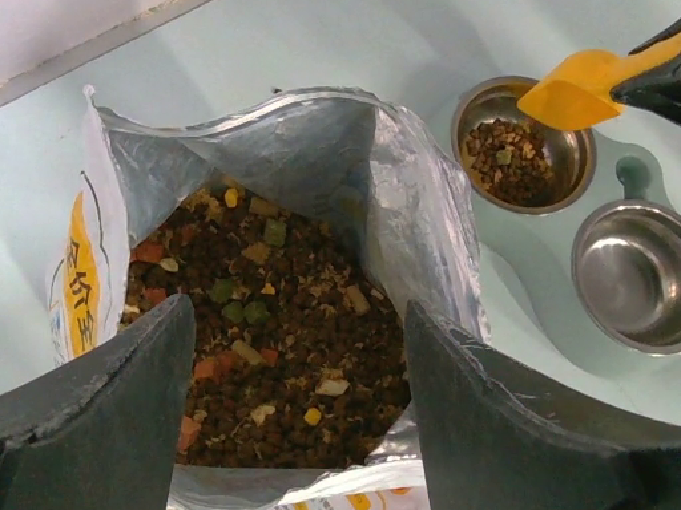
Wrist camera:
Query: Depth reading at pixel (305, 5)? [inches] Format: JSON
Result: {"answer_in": 22.6}
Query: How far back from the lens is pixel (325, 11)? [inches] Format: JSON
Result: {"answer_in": 22.7}
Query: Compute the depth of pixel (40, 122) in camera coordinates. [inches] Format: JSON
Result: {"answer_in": 19.6}
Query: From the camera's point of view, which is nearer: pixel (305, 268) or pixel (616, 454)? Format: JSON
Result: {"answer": "pixel (616, 454)"}
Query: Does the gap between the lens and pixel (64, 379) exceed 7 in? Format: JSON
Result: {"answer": false}
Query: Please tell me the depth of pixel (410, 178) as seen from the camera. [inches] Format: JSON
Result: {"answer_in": 9.8}
